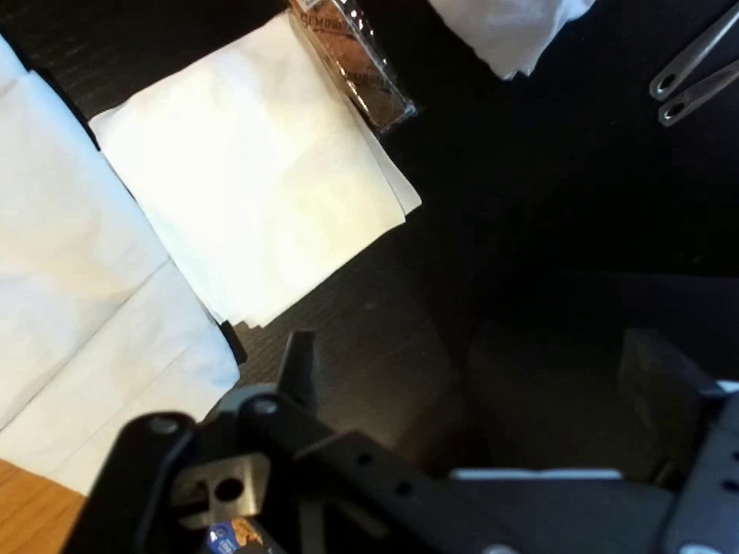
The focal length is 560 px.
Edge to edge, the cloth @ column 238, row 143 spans one hundred sixty-five millimetres.
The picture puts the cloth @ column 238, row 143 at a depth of four hundred one millimetres.
